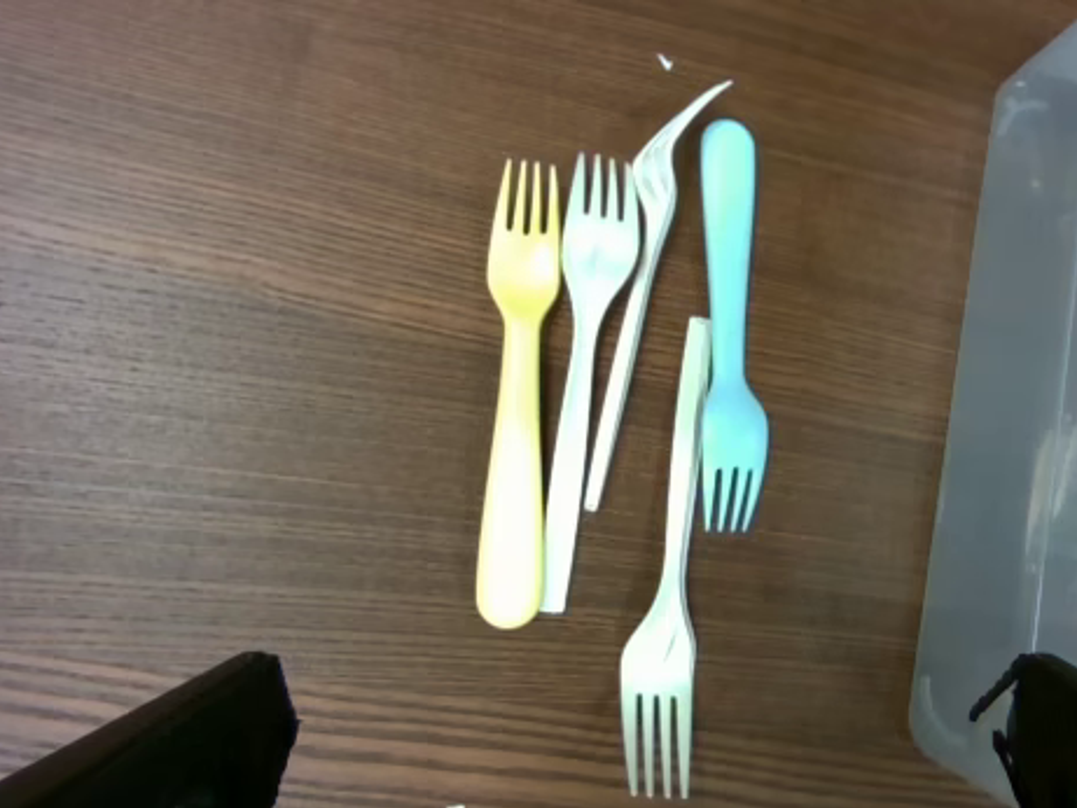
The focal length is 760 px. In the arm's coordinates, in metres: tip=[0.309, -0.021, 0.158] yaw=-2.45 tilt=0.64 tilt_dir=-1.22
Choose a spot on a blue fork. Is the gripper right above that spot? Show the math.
Blue fork: at (737, 430)
Where the gripper would land: (529, 587)
Gap right in the picture ≈ 0.072 m
Gap up in the picture ≈ 0.055 m
Picture right, in the arm's axes = (cos(yaw), sin(yaw)) = (cos(-2.45), sin(-2.45)) = (-0.770, -0.638)
Picture up, in the arm's axes = (-sin(yaw), cos(yaw)) = (0.638, -0.770)
Move = gap right * picture right + gap up * picture up = 0.072 * (-0.770, -0.638) + 0.055 * (0.638, -0.770) = (-0.020, -0.088) m
Goal = tip + move = (0.309, -0.021) + (-0.020, -0.088) = (0.289, -0.109) m
Distance to move = sqrt((-0.020)^2 + (-0.088)^2) = 0.090 m
Lined up (within 0.02 m)? 0.090 >= 0.02, so no
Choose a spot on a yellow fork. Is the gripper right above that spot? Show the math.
Yellow fork: at (524, 234)
Where the gripper would land: (529, 587)
Gap right in the picture ≈ -0.005 m
Gap up in the picture ≈ 0.124 m
Picture right, in the arm's axes = (cos(yaw), sin(yaw)) = (cos(-2.45), sin(-2.45)) = (-0.770, -0.638)
Picture up, in the arm's axes = (-sin(yaw), cos(yaw)) = (0.638, -0.770)
Move = gap right * picture right + gap up * picture up = -0.005 * (-0.770, -0.638) + 0.124 * (0.638, -0.770) = (0.083, -0.092) m
Goal = tip + move = (0.309, -0.021) + (0.083, -0.092) = (0.392, -0.113) m
Distance to move = sqrt(0.083^2 + (-0.092)^2) = 0.124 m
Lined up (within 0.02 m)? 0.124 >= 0.02, so no
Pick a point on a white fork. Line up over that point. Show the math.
White fork: at (659, 655)
Where the gripper would land: (529, 587)
Gap right in the picture ≈ 0.046 m
Gap up in the picture ≈ -0.023 m
Picture right, in the arm's axes = (cos(yaw), sin(yaw)) = (cos(-2.45), sin(-2.45)) = (-0.770, -0.638)
Picture up, in the arm's axes = (-sin(yaw), cos(yaw)) = (0.638, -0.770)
Move = gap right * picture right + gap up * picture up = 0.046 * (-0.770, -0.638) + (-0.023) * (0.638, -0.770) = (-0.050, -0.012) m
Goal = tip + move = (0.309, -0.021) + (-0.050, -0.012) = (0.259, -0.033) m
Distance to move = sqrt((-0.050)^2 + (-0.012)^2) = 0.051 m
Already lined up (within 0.02 m)? 0.051 >= 0.02, so no
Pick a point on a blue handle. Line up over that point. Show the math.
Blue handle: at (727, 162)
Where the gripper would land: (529, 587)
Gap right in the picture ≈ 0.070 m
Gap up in the picture ≈ 0.160 m
Picture right, in the arm's axes = (cos(yaw), sin(yaw)) = (cos(-2.45), sin(-2.45)) = (-0.770, -0.638)
Picture up, in the arm's axes = (-sin(yaw), cos(yaw)) = (0.638, -0.770)
Move = gap right * picture right + gap up * picture up = 0.070 * (-0.770, -0.638) + 0.160 * (0.638, -0.770) = (0.048, -0.168) m
Goal = tip + move = (0.309, -0.021) + (0.048, -0.168) = (0.357, -0.189) m
Distance to move = sqrt(0.048^2 + (-0.168)^2) = 0.175 m
Already lined up (within 0.02 m)? 0.175 >= 0.02, so no
